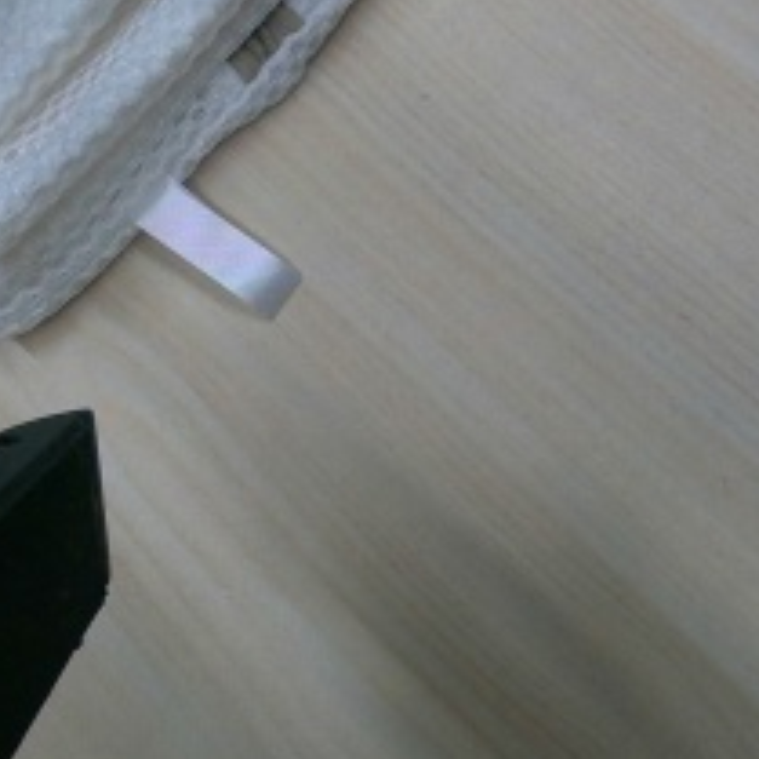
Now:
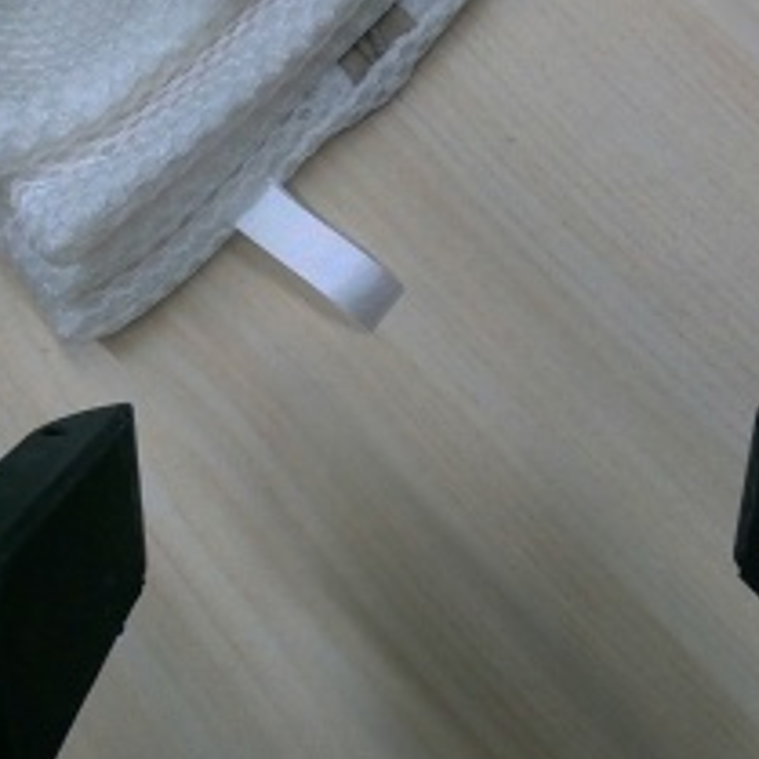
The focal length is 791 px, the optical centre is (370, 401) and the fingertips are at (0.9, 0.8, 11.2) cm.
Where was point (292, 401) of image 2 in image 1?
[204, 389]
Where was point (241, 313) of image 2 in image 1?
[148, 306]
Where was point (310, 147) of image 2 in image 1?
[206, 145]
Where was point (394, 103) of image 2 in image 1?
[289, 99]
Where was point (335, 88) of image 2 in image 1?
[227, 88]
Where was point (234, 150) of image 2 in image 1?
[133, 150]
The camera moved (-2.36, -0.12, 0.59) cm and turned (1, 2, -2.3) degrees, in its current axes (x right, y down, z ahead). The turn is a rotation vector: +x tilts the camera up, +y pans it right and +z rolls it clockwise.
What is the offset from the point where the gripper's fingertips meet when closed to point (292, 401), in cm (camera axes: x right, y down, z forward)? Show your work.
Match in image 1: (204, 389)
Lens distortion: small
Without the rotation = (204, 389) rotated by (-1, -2, 2.3) degrees = (175, 396)
Parallax in x = 175 - 292 = -117 px
Pixels from centre = 175 - 370 = -195 px
Depth = (focal length · move right - pixels from centre · move ahead) / parallax = (791 · (-2.36) - (-195) · 0.59) / (-117) = (-1866.76 - (-115.05)) / (-117) = -1751.71 / (-117) = 15.0 cm
Right of the camera = (x - centre x) · depth / focal length = (292 - 370) · 15.0 / 791 = -1.5 cm
Down from the camera = (y - centre y) · depth / focal length = (401 - 401) · 15.0 / 791 = 0.0 cm
From the fingertips = (right, down, depth) - fingertips = (-1.5, 0.0, 15.0) - (0.9, 0.8, 11.2) = (-2.4, -0.8, 3.8) cm
Is that point where the fingertips would close? no
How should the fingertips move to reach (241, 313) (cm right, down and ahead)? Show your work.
Match in image 1: (148, 306)
Lens distortion: small
Without the rotation = (148, 306) rotated by (-1, -2, 2.3) degrees = (122, 310)
Parallax in x = 122 - 241 = -119 px
Pixels from centre = 122 - 370 = -248 px
Depth = (focal length · move right - pixels from centre · move ahead) / parallax = (791 · (-2.36) - (-248) · 0.59) / (-119) = (-1866.76 - (-146.32)) / (-119) = -1720.44 / (-119) = 14.5 cm
Right of the camera = (x - centre x) · depth / focal length = (241 - 370) · 14.5 / 791 = -2.4 cm
Down from the camera = (y - centre y) · depth / focal length = (313 - 401) · 14.5 / 791 = -1.6 cm
From the fingertips = (right, down, depth) - fingertips = (-2.4, -1.6, 14.5) - (0.9, 0.8, 11.2) = (-3.3, -2.4, 3.3) cm
Is that point where the fingertips would close? no
